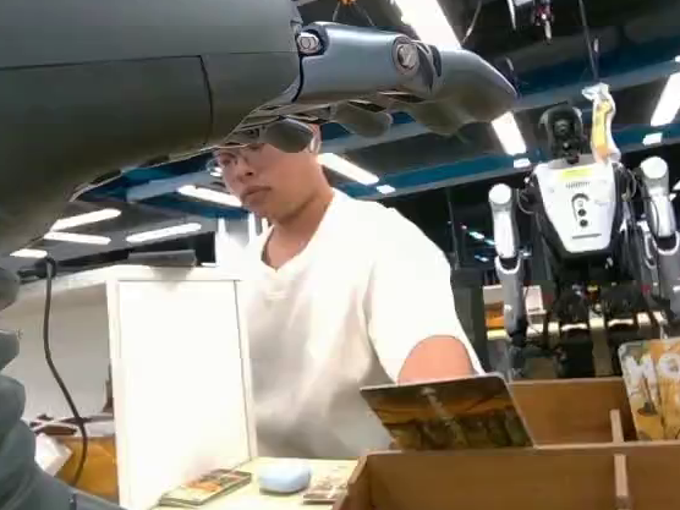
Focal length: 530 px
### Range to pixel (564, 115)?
2114 millimetres.

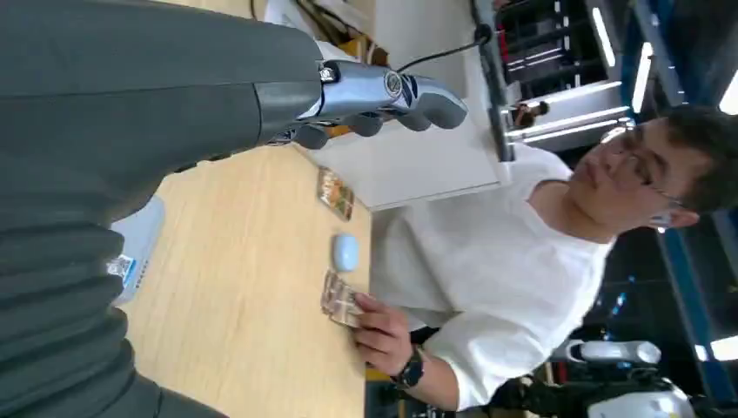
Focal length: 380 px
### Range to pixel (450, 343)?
635 millimetres.

